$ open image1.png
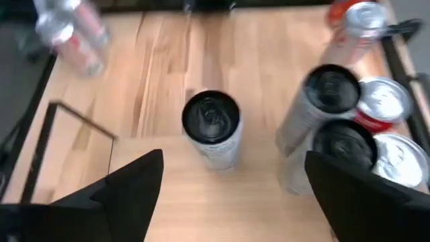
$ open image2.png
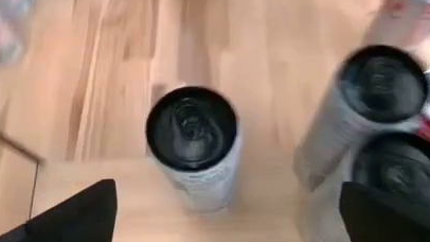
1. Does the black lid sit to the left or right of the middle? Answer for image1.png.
Right.
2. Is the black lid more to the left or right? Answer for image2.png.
Right.
